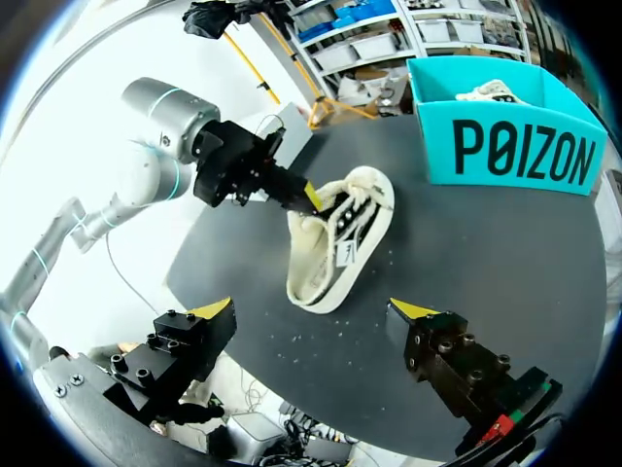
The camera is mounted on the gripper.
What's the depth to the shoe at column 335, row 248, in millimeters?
268
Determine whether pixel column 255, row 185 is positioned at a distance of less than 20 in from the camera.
yes
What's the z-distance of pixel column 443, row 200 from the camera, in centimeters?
28.5
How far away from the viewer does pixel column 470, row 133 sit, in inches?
7.7
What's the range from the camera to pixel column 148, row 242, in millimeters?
1138
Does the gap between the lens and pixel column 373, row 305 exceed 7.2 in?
yes
